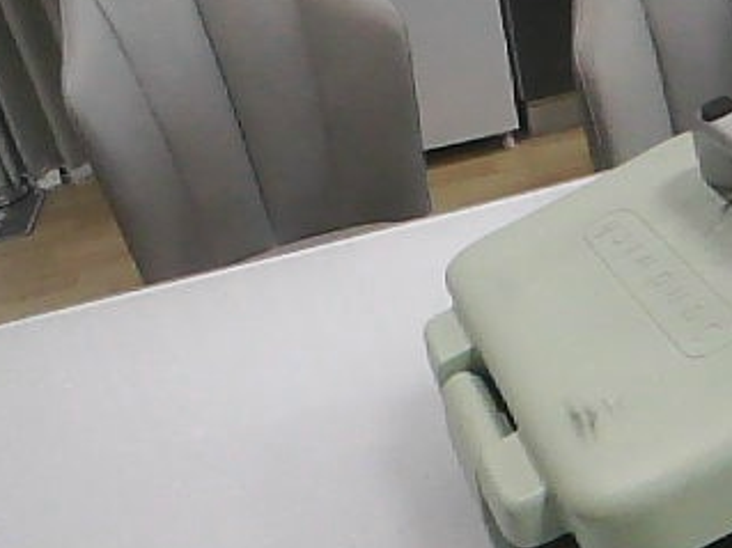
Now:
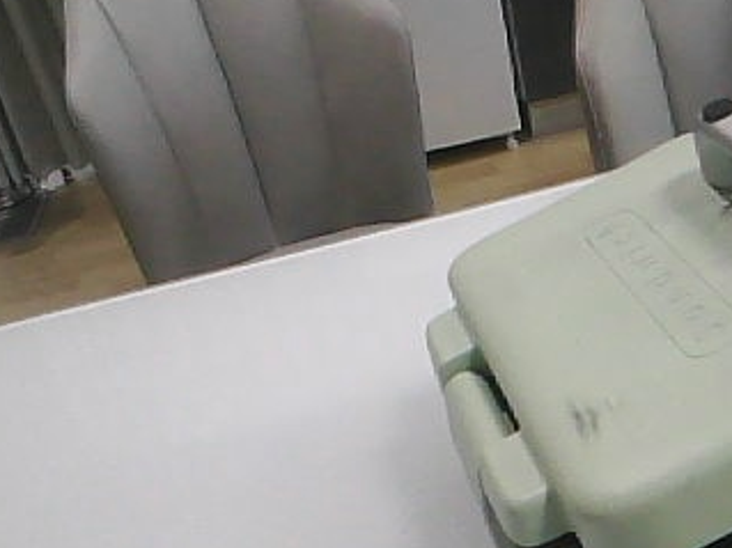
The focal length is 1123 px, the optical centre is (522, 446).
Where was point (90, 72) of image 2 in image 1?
[87, 72]
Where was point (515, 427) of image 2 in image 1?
[512, 428]
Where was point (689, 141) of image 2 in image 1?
[688, 139]
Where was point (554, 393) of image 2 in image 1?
[552, 393]
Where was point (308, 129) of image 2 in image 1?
[306, 128]
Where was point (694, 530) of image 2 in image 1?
[693, 531]
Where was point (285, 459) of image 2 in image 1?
[283, 459]
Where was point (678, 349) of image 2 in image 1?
[676, 349]
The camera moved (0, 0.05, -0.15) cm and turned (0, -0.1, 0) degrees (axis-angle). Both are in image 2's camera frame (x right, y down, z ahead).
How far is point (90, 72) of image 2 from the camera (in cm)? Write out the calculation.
Match in image 1: (87, 72)
Lens distortion: small
Without the rotation = (87, 72) rotated by (0, 0.1, 0) degrees = (89, 72)
Disparity in x = 89 - 90 = -1 px, too small to triangulate
Depth ~ 150.2 cm
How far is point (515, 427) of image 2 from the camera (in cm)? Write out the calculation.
Match in image 1: (512, 428)
Lens distortion: small
Without the rotation = (512, 428) rotated by (0, 0.1, 0) degrees = (514, 428)
Disparity in x = 514 - 515 = -1 px, too small to triangulate
Depth ~ 48.2 cm
